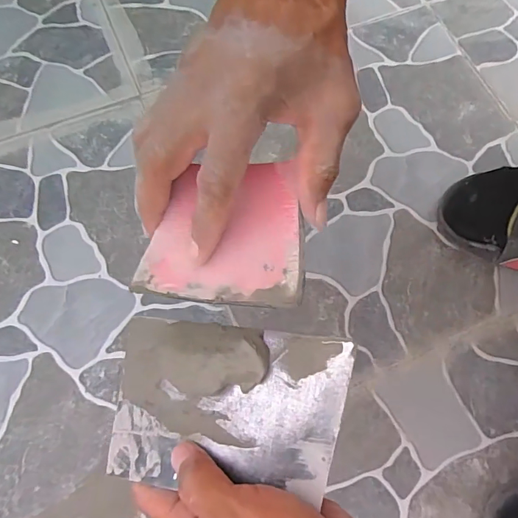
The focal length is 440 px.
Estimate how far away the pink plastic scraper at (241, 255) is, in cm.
24.8
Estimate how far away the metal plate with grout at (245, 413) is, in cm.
24.6
